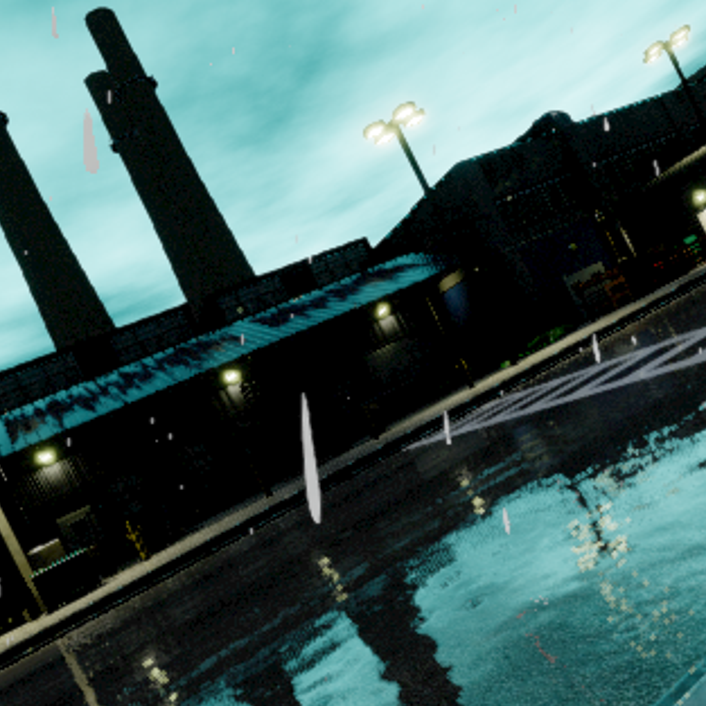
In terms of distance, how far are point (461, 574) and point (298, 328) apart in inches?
1136

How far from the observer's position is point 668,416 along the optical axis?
6830mm

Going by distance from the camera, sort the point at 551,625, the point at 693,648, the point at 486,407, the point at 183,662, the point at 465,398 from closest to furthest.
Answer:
the point at 693,648 < the point at 551,625 < the point at 183,662 < the point at 486,407 < the point at 465,398

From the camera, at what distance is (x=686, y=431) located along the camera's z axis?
19.4ft

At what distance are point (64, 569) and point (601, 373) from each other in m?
14.1

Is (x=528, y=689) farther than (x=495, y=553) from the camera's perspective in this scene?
No

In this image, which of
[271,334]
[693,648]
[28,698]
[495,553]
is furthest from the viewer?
[271,334]

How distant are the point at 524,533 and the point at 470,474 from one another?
3.90 meters

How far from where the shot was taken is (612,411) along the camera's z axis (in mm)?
8607

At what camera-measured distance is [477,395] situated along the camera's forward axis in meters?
19.6

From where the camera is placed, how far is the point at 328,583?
7.22m

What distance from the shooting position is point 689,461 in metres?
5.07

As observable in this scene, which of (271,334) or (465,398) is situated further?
(271,334)

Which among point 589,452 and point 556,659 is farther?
point 589,452

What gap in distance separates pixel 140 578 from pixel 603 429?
11514mm

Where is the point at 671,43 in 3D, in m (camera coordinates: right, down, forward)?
(14.78, -14.12, 32.67)

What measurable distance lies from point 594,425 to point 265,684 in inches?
198

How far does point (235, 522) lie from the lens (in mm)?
18078

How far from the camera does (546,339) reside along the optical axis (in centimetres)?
3289

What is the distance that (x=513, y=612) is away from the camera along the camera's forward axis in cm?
399

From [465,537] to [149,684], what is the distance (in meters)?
3.29

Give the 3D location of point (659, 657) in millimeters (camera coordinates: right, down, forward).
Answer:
(1243, 1233, 2744)

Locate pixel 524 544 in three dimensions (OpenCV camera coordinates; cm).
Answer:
(128, 142, 513)
